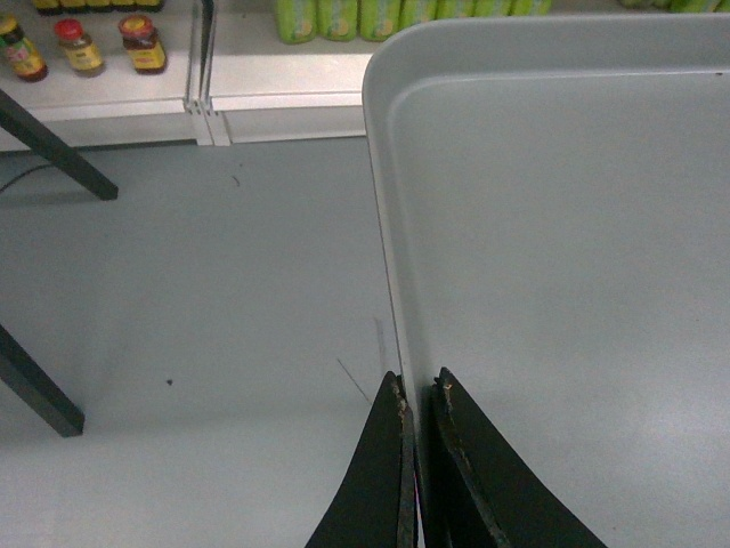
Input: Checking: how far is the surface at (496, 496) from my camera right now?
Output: roughly 2.6 inches
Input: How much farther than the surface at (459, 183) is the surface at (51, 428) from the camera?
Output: roughly 28.3 inches
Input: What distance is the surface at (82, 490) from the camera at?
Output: roughly 31.7 inches
